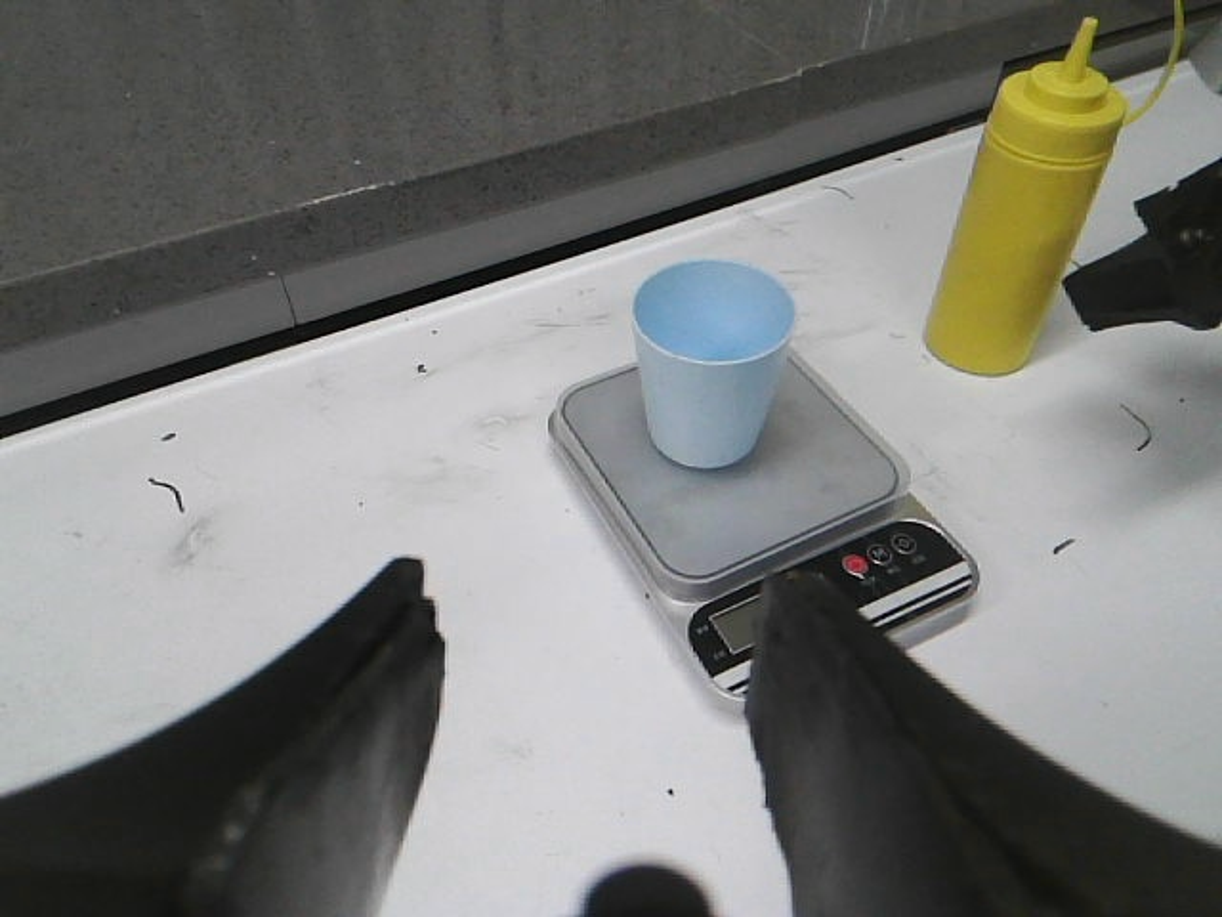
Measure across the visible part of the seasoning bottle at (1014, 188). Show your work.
Actual size ~ 6.0 cm
Opposite edges: (972, 173), (1084, 215)
Size in pixels = sqrt((1084 - 972)**2 + (215 - 173)**2) = 120 px
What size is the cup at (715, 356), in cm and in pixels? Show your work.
Actual size ~ 9.9 cm
Opposite edges: (715, 260), (715, 467)
Size in pixels = 467 - 260 = 207 px
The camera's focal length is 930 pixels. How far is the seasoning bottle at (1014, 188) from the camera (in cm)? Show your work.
Depth = focal length * actual size / size in pixels = 930 * 6.0 / 120 = 46.5 cm
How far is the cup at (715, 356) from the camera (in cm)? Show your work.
Depth = focal length * actual size / size in pixels = 930 * 9.9 / 207 = 44.5 cm
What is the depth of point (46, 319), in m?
0.51
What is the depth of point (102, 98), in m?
0.52
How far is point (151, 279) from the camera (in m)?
0.52
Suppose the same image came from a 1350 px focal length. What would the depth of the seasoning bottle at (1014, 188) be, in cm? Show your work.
Depth = focal length * actual size / size in pixels = 1350 * 6.0 / 120 = 67.5 cm
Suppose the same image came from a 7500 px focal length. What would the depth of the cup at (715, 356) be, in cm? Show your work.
Depth = focal length * actual size / size in pixels = 7500 * 9.9 / 207 = 358.7 cm
